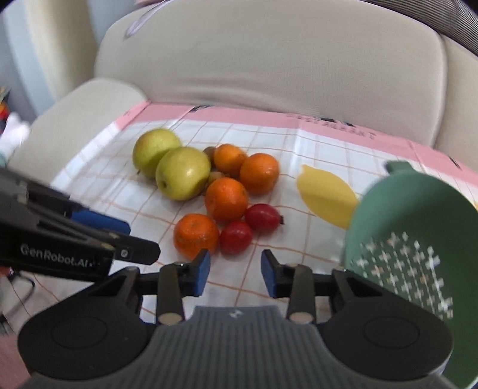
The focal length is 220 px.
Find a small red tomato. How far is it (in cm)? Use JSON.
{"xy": [236, 237], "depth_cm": 20.6}
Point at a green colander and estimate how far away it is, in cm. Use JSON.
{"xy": [412, 235], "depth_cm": 19.5}
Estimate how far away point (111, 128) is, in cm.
46.5
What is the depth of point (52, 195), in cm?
13.3
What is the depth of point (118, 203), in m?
0.273
